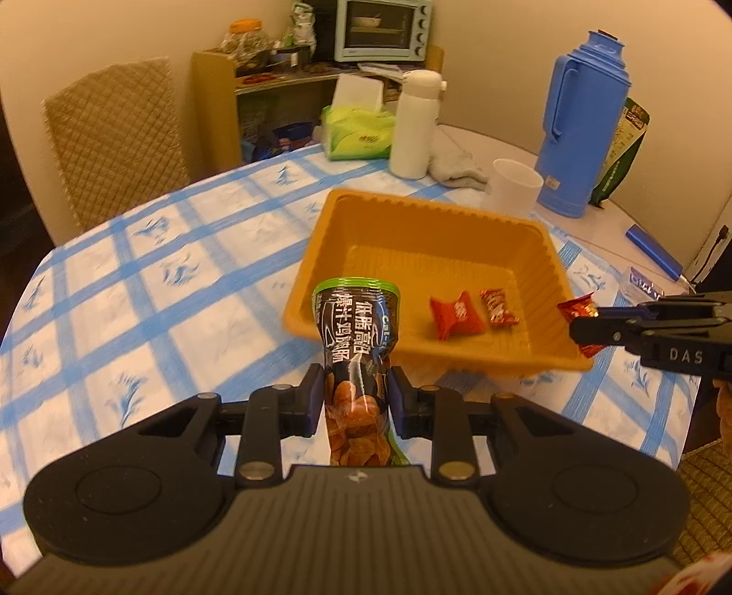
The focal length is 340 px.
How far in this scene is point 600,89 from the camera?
1.246ft

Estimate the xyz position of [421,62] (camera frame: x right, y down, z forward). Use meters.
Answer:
(0.274, -0.973, 1.214)

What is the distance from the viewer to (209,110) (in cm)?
97.9

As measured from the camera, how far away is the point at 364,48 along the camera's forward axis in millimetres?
1027

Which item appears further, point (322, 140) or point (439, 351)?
point (322, 140)

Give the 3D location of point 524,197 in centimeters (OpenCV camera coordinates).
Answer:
(24.0, -13.4, 43.8)

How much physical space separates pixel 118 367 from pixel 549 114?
2.282 ft

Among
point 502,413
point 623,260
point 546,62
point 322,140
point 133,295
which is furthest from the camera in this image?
point 546,62

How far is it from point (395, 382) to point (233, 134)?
1.004 m

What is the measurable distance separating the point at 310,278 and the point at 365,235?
0.145 m

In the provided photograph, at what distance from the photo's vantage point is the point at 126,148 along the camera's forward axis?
2.682ft

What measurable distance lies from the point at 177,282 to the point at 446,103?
4.410 ft

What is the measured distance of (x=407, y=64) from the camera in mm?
1192

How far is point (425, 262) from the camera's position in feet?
1.364

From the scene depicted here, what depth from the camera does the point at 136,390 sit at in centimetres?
26.7

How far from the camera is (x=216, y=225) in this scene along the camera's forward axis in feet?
1.448

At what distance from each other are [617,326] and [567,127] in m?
0.457

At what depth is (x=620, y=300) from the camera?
399mm

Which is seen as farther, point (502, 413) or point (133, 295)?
point (133, 295)

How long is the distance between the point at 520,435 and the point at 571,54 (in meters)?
0.623

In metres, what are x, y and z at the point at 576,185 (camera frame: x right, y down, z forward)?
(0.398, -0.189, 0.507)

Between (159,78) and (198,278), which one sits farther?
(159,78)

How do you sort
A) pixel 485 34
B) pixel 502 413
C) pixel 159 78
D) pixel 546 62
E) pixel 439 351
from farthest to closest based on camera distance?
pixel 485 34
pixel 546 62
pixel 159 78
pixel 439 351
pixel 502 413
